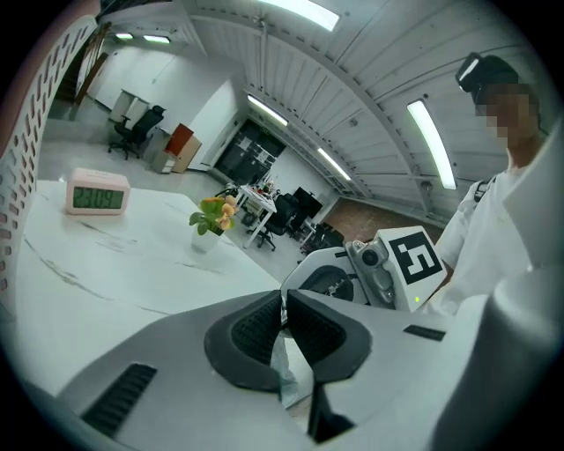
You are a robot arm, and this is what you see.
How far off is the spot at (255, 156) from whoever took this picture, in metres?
4.120 metres
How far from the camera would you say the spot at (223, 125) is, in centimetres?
301.4 centimetres
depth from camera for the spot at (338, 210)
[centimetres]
450.5 centimetres
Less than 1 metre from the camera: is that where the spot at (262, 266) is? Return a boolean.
false
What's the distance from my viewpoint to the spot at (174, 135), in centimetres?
189.7 centimetres
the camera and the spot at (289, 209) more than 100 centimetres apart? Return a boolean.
true
